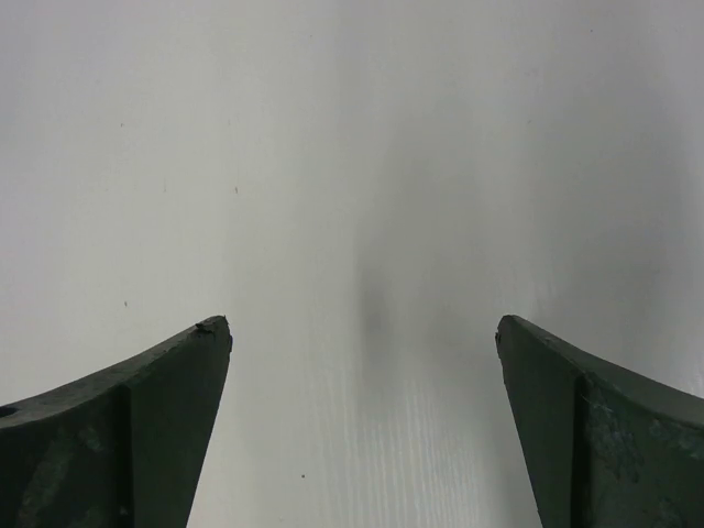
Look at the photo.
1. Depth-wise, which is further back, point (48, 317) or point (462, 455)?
point (48, 317)
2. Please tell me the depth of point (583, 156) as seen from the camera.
9 inches
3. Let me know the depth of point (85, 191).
15 inches
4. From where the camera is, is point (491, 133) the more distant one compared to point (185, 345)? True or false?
true
